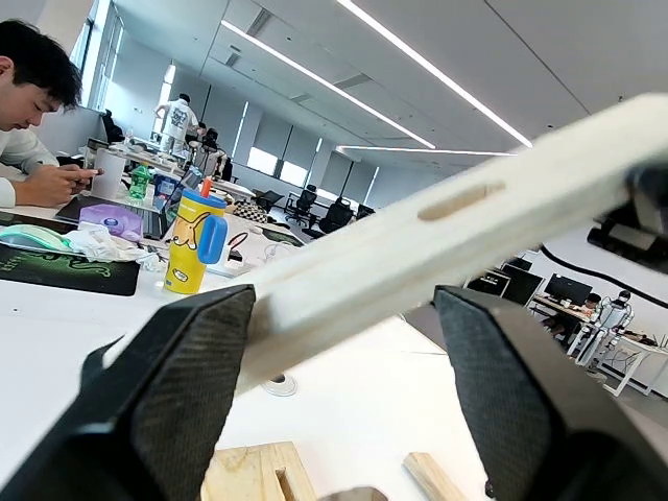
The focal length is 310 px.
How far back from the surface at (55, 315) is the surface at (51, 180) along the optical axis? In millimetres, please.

about 386 millimeters

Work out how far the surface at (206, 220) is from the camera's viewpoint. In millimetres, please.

about 617 millimeters

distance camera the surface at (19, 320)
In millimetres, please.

about 413 millimeters

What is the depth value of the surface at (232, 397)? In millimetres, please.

about 85 millimeters

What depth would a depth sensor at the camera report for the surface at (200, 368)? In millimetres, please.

about 68 millimeters

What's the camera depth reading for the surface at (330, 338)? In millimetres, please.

about 104 millimeters

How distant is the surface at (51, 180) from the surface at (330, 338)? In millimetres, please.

about 1093 millimeters

